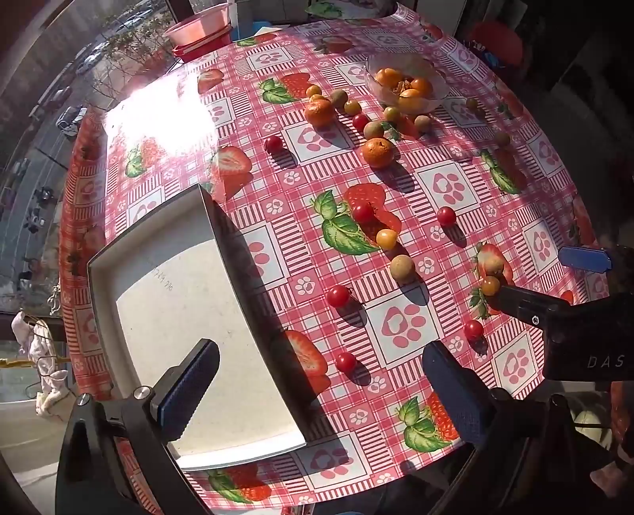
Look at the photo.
the surface at 333,153 camera depth (mm) ... 272
line length the surface at 277,107 to the white square tray @ 131,246 (mm) ... 276
straight-line distance the surface at 258,420 to the surface at 342,337 (mm) ... 129
